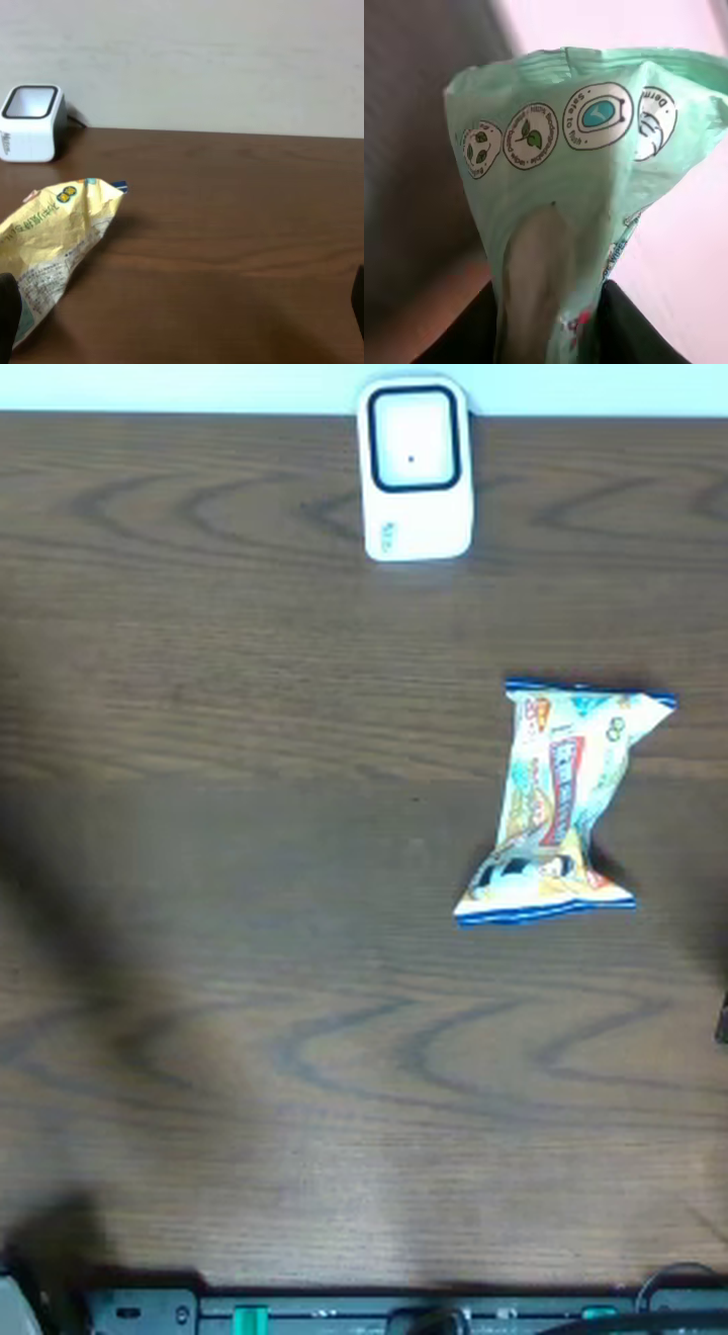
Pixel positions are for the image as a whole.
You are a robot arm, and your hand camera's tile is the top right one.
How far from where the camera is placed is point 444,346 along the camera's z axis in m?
0.059

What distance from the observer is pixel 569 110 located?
8.5 centimetres

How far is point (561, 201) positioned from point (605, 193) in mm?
11

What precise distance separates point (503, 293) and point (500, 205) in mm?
23

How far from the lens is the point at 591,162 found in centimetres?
8.0

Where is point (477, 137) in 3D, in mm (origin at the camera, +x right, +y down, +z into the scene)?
(-20, -13, 96)

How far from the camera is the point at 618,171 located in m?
0.080

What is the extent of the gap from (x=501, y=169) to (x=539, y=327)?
0.042 metres

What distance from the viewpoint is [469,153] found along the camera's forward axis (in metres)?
0.095

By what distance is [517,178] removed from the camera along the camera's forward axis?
8.9 cm

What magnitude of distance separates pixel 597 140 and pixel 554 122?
0.042ft

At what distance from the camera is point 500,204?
90mm

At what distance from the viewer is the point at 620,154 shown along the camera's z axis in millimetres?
80

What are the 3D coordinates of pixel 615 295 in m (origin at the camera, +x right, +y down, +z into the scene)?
(0.017, 0.028, 0.080)
